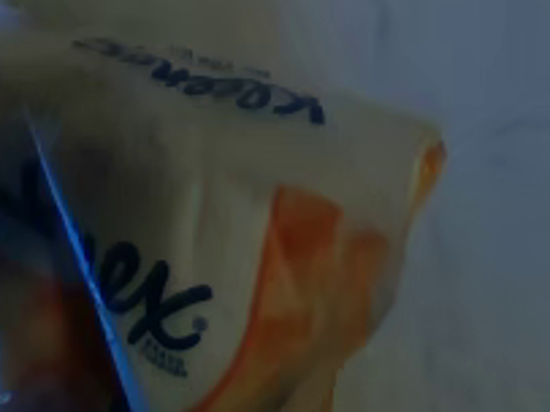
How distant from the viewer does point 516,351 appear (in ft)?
0.682

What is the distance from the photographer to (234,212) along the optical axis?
0.072 m

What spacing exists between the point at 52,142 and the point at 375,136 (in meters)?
0.029

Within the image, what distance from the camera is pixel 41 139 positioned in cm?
7.8

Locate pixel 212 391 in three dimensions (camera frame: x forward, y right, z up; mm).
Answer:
(75, -5, -15)

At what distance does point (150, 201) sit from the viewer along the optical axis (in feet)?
0.238

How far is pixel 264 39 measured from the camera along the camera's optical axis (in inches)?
7.42

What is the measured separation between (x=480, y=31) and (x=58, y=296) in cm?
11.3

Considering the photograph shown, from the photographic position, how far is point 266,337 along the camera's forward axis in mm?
75

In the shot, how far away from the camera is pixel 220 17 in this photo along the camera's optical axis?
190mm

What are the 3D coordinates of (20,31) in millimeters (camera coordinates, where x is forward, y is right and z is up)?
(85, -25, 17)

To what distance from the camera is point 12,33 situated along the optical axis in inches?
3.31

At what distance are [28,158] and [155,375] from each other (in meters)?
0.023

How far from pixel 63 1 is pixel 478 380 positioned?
132 millimetres

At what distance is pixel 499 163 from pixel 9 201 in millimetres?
125

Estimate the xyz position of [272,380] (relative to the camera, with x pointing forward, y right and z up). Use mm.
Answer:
(76, 0, -15)

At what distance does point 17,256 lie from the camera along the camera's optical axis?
0.087 m
